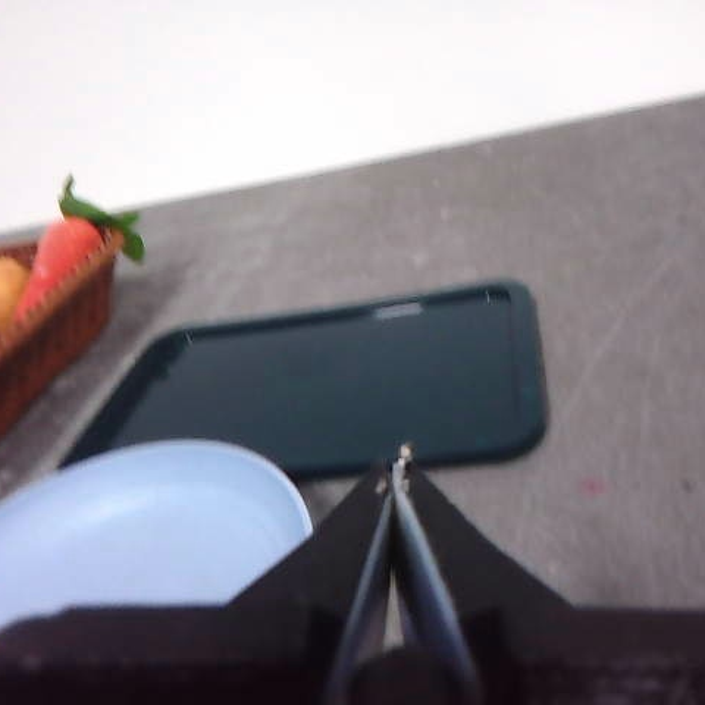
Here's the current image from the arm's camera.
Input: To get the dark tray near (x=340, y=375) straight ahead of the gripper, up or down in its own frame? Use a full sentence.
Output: In the tool frame, the vertical direction toward the dark tray near (x=340, y=375) is down.
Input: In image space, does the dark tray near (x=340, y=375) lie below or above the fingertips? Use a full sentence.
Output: The dark tray near (x=340, y=375) appears above the fingertips in the frame.
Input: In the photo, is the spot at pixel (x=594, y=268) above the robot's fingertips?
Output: Yes.
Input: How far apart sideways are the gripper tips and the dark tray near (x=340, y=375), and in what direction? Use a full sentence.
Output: Relative to the jaws, the side-to-side position of the dark tray near (x=340, y=375) is 3 centimetres left.
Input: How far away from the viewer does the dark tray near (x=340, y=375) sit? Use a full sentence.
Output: The estimated depth of the dark tray near (x=340, y=375) from the camera is 39 centimetres.
